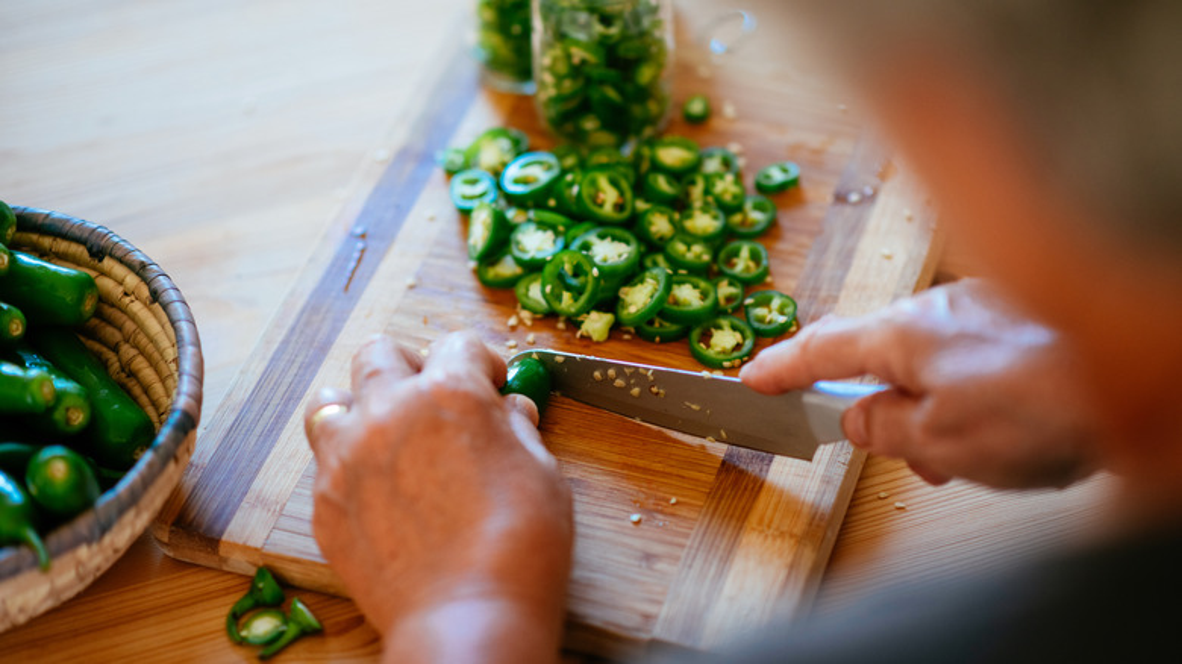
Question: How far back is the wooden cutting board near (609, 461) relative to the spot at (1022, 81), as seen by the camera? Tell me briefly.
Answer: by 0.285 m

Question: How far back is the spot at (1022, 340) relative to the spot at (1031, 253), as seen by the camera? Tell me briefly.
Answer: by 0.111 m

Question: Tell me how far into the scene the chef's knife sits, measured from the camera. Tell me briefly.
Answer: Depth: 0.801 m.

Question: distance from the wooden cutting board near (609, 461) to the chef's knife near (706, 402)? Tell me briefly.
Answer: Best guess: 0.058 m.

